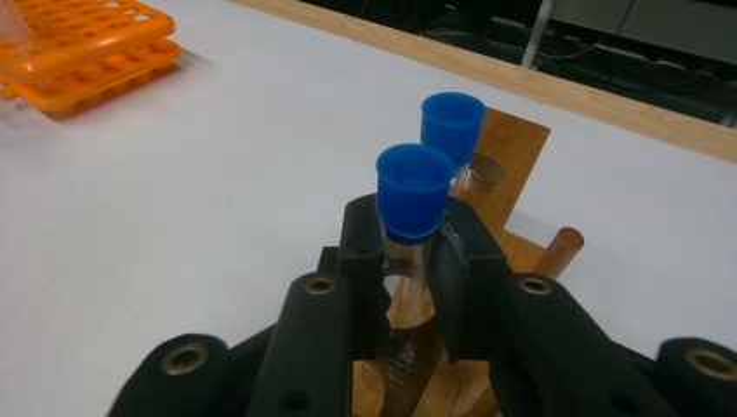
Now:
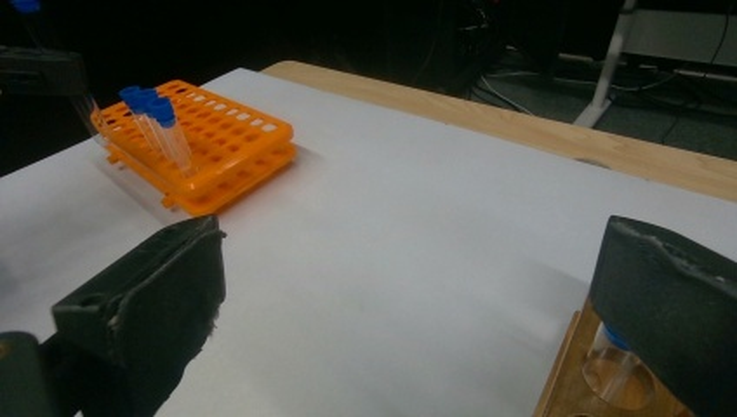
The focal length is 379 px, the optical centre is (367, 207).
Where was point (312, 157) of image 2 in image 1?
[202, 63]
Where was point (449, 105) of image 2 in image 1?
[363, 28]
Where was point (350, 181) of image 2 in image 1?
[240, 88]
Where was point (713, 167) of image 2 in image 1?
[600, 99]
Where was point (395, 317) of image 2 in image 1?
[265, 216]
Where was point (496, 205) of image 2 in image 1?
[391, 117]
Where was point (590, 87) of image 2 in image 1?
[519, 53]
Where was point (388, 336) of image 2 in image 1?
[254, 234]
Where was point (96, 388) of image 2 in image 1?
on the gripper
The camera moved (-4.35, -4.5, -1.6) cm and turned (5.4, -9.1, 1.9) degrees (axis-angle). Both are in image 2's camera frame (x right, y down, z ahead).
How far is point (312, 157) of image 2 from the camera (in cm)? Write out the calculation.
In image 1: (202, 63)
Lens distortion: small
Without the rotation = (202, 63) rotated by (-5.4, 9.1, -1.9) degrees = (269, 113)
Disparity in y = 113 − 157 = -44 px
Pixels from centre = 113 − 207 = -94 px
Depth = (focal length × move down − pixels from centre × move ahead) / disparity = (379 × (-4.5) − (-94) × (-1.6)) / (-44) = (-1705.5 − 150.4) / (-44) = -1855.9 / (-44) = 42.2 cm
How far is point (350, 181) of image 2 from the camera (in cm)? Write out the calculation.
In image 1: (240, 88)
Lens distortion: small
Without the rotation = (240, 88) rotated by (-5.4, 9.1, -1.9) degrees = (303, 133)
Disparity in y = 133 − 181 = -48 px
Pixels from centre = 133 − 207 = -74 px
Depth = (focal length × move down − pixels from centre × move ahead) / disparity = (379 × (-4.5) − (-74) × (-1.6)) / (-48) = (-1705.5 − 118.4) / (-48) = -1823.9 / (-48) = 38.0 cm
